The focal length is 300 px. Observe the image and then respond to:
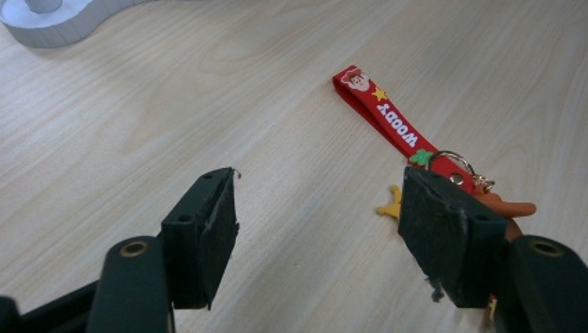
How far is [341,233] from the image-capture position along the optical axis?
15.4 cm

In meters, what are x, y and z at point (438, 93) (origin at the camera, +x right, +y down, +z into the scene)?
(0.099, -0.050, 0.206)

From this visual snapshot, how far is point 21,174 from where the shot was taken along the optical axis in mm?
158

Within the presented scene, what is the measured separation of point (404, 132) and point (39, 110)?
0.22 m

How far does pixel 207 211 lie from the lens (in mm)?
77

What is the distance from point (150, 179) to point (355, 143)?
0.386 ft

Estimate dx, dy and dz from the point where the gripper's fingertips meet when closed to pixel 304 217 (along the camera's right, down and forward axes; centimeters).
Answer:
(-0.4, 1.9, 4.3)

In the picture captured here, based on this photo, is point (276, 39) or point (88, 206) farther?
point (276, 39)

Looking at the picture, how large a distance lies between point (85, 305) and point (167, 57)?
18.2cm

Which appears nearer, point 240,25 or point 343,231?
point 343,231

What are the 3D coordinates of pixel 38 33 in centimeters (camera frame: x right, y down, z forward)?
(-16.7, -8.7, 19.5)

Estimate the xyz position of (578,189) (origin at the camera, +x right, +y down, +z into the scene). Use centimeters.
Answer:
(16.8, 1.3, 17.6)

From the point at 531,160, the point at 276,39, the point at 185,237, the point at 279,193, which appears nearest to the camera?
the point at 185,237

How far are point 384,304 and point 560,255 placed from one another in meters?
0.09

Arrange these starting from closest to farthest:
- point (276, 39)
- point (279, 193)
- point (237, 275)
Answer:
point (237, 275)
point (279, 193)
point (276, 39)

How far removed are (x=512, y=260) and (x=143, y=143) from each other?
0.17 meters

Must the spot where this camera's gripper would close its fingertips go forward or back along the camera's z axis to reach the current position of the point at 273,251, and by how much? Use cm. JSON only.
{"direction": "forward", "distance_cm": 3.4}

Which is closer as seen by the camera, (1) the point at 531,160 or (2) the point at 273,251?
(2) the point at 273,251

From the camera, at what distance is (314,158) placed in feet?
0.57

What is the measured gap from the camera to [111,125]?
176 millimetres

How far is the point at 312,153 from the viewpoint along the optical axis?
176 mm

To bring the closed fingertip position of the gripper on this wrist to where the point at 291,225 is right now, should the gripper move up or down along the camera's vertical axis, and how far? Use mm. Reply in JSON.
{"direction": "down", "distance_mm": 23}

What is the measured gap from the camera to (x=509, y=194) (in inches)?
6.75

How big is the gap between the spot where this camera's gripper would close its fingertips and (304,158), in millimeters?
62

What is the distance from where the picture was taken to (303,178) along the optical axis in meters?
0.17

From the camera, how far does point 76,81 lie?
19.1 cm

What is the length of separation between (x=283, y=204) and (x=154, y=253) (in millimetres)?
98
